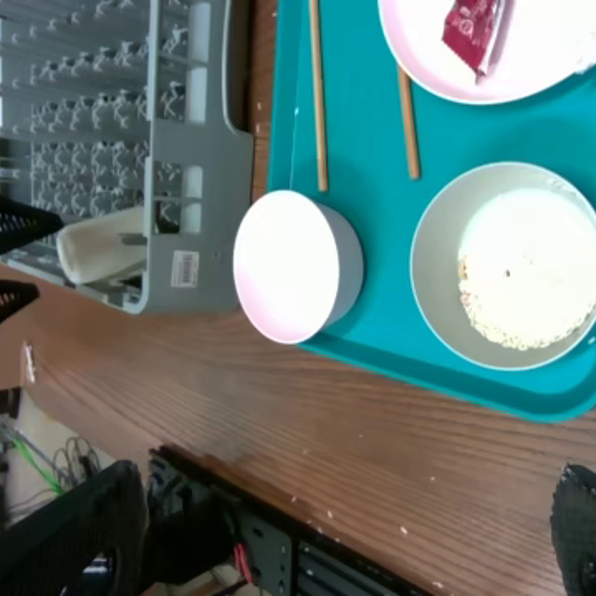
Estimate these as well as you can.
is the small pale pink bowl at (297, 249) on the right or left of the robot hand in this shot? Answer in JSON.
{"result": "left"}

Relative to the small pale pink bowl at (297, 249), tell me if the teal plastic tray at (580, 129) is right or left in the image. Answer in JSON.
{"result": "right"}

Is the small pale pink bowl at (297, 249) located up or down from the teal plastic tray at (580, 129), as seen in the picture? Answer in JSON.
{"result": "down"}

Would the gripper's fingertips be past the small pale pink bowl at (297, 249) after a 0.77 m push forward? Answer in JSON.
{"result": true}

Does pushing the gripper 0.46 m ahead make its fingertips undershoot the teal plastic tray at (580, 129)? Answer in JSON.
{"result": false}

